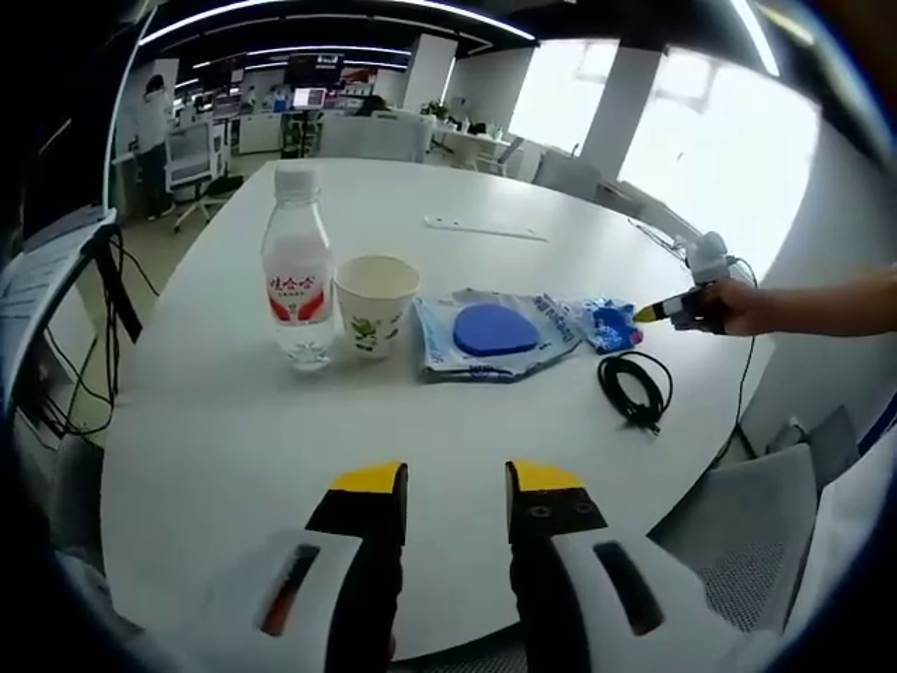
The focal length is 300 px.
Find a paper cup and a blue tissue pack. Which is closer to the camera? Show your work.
Paper cup: at (374, 302), depth ≈ 22.2 cm
Blue tissue pack: at (607, 324), depth ≈ 41.3 cm
Depths: 22.2 < 41.3
Closer: paper cup
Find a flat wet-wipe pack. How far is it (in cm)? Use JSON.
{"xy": [491, 332], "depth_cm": 33.1}
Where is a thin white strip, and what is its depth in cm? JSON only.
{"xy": [484, 226], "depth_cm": 60.3}
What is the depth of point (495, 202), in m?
0.776
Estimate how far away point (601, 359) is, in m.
0.368
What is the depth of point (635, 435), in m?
0.282
